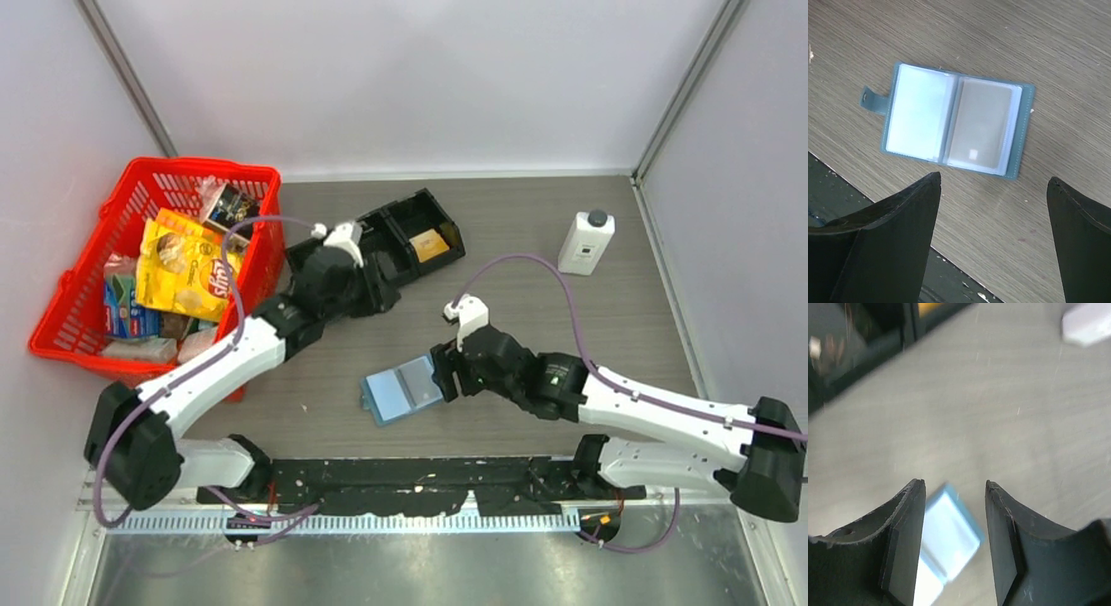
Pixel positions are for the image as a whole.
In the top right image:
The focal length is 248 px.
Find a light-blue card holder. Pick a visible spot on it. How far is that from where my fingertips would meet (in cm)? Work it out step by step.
Where the fingertips would meet: pixel (992, 181), depth ≈ 14.9 cm
Light-blue card holder: pixel (955, 126), depth ≈ 26.5 cm
Forward = object depth - fingertip depth = 26.5 - 14.9 = 11.6 cm
Right of the fingertips ≈ -4.2 cm
Down from the fingertips ≈ -4.4 cm
Total distance = √(forward² + right² + down²) = √(11.6² + (-4.2)² + (-4.4)²) = 13.1 cm
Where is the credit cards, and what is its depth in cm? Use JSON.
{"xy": [983, 126], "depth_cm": 26.2}
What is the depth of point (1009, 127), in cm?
26.0
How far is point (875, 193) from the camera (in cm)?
28.9
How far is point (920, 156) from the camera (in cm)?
26.8
